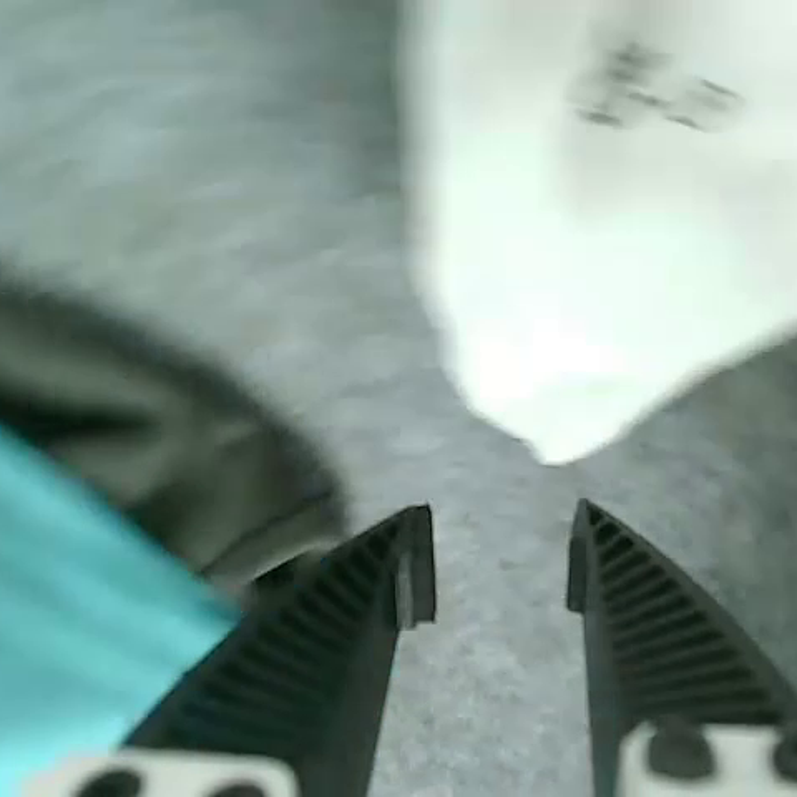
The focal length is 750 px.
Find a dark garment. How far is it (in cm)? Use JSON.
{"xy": [133, 432], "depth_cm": 17.5}
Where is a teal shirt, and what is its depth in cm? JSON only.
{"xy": [48, 600], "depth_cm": 16.0}
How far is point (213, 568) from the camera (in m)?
0.170
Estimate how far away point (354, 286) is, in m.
0.181
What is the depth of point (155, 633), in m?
0.163
